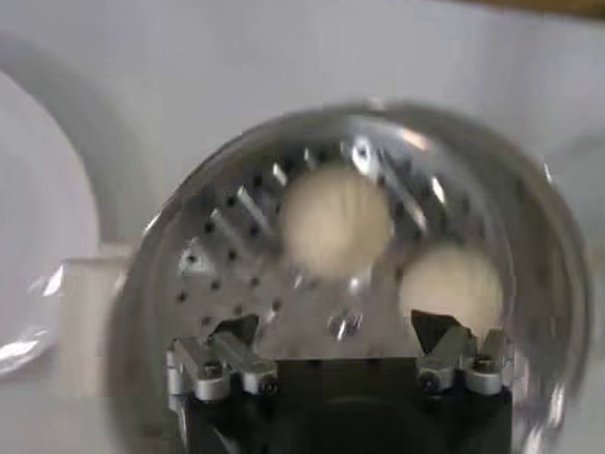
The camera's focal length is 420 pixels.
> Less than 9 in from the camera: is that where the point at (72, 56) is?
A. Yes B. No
B
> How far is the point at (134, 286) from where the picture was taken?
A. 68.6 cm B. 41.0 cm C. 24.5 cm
C
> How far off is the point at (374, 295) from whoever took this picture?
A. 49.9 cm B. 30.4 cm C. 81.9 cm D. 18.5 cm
B
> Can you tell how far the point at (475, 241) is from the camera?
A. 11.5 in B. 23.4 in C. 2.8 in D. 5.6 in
A
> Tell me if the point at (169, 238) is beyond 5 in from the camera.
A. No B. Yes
B
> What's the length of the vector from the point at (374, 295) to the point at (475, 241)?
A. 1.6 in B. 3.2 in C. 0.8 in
B
